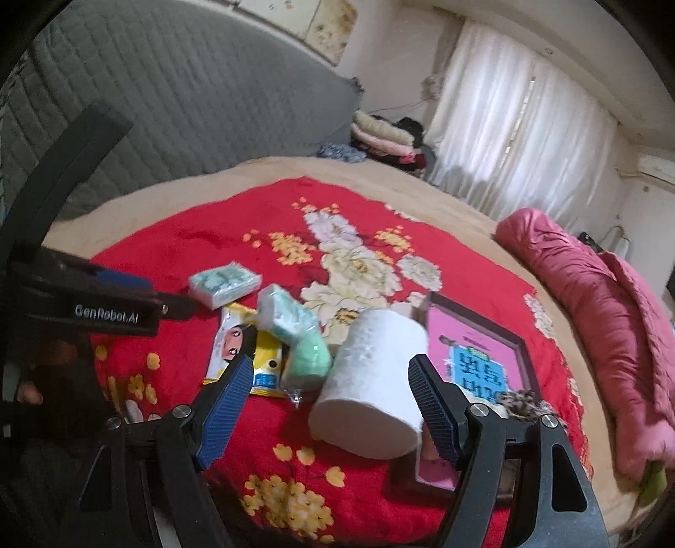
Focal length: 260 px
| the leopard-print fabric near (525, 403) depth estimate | 0.201 meters. |
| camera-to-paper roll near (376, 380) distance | 0.185 meters. |
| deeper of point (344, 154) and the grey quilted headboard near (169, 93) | Point (344, 154). |
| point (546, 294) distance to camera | 0.771 meters. |
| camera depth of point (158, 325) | 0.107 meters. |
